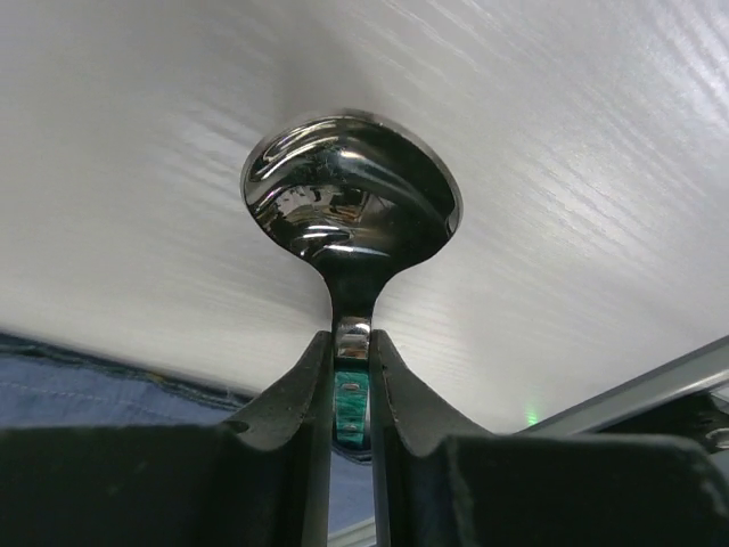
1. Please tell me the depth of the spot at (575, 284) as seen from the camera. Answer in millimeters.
143
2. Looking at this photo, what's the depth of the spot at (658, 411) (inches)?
8.9
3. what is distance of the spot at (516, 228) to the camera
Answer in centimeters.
12.2
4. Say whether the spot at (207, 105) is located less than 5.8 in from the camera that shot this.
Yes
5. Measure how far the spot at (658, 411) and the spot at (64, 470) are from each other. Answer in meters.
0.266
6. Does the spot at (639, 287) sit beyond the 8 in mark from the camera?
No
